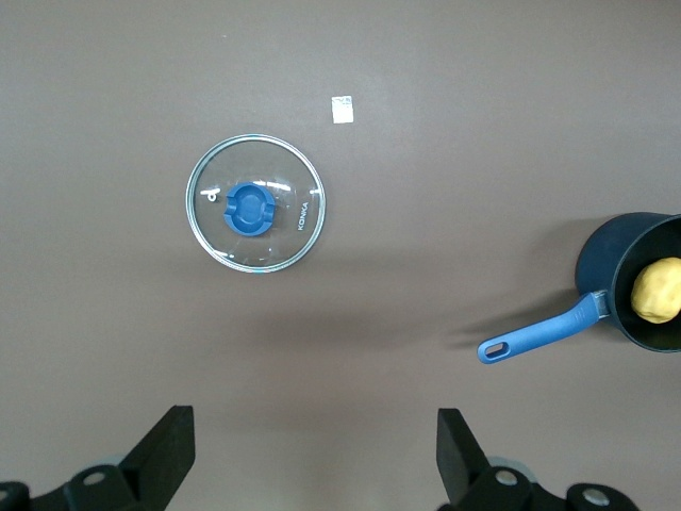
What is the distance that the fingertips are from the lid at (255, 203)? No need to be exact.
345 millimetres
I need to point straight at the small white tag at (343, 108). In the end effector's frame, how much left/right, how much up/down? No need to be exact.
right 9 millimetres, up 216 millimetres
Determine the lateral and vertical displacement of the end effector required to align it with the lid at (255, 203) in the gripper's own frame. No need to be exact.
left 91 millimetres, up 99 millimetres
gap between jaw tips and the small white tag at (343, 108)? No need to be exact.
417 millimetres
